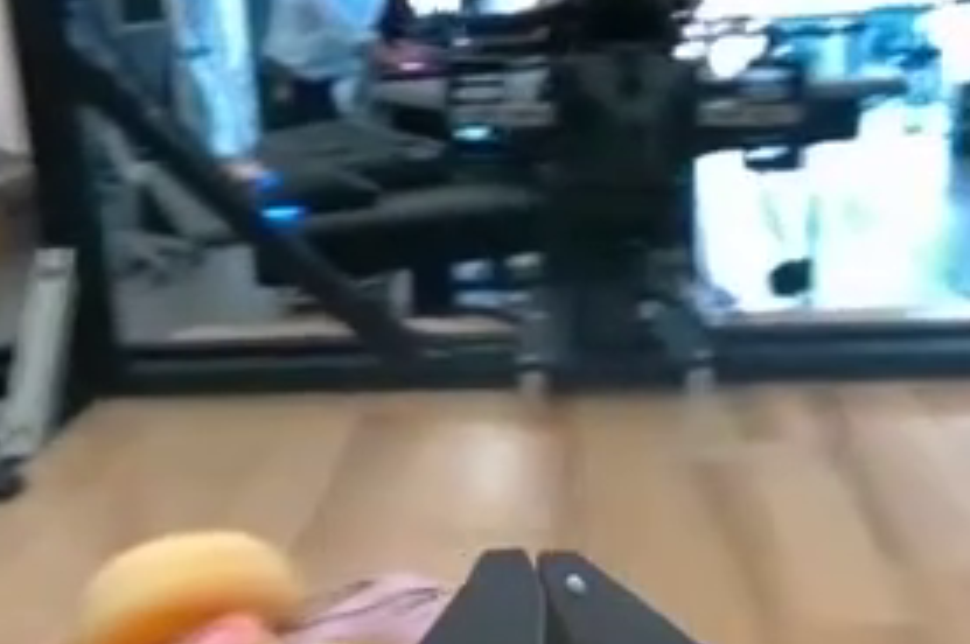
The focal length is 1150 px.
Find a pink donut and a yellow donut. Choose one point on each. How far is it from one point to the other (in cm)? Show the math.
Pink donut: at (362, 628), depth: about 38.9 cm
Yellow donut: at (183, 579), depth: about 38.5 cm
Gap across the image: about 6.2 cm
Depth gap = 38.9 - 38.5 = 0.4 cm
Straight-line distance = sqrt(gap across the image^2 + depth gap^2) = sqrt(6.2^2 + 0.4^2) = 6.2 cm
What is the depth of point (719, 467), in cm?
61.6
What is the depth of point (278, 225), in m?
0.795
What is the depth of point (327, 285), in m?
0.777
